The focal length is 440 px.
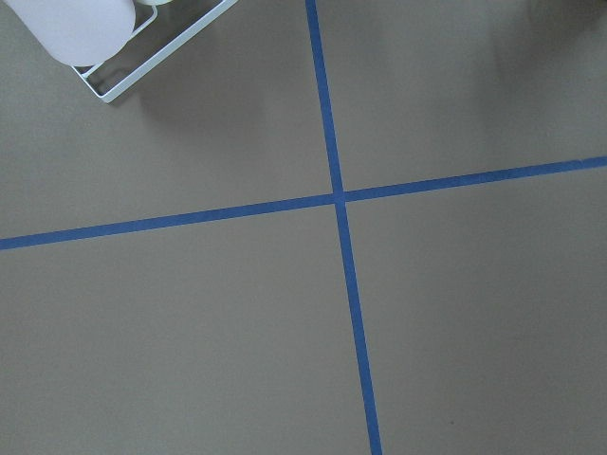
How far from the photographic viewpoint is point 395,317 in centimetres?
41.1

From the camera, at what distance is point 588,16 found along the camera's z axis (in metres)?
0.430

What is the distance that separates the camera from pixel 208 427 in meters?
0.403

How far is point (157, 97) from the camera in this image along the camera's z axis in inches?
16.55

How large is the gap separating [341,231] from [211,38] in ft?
0.735

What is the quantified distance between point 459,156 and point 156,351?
1.105 feet

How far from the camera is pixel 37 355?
0.405 metres

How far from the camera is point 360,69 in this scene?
42.4 centimetres

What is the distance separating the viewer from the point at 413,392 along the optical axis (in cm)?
40.7

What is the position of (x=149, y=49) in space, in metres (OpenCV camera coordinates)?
(-0.147, -0.172, 0.420)

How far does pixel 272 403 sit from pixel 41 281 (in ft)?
0.796

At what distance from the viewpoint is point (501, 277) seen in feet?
1.359

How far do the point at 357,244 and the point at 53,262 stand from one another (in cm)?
28.3

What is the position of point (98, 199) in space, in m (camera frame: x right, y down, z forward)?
(-0.193, -0.029, 0.414)

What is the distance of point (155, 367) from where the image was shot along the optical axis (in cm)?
40.6

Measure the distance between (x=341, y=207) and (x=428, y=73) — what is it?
15.4cm

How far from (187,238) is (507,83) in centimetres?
34.0

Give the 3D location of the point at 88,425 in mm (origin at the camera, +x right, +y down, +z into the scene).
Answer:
(-197, 178, 402)
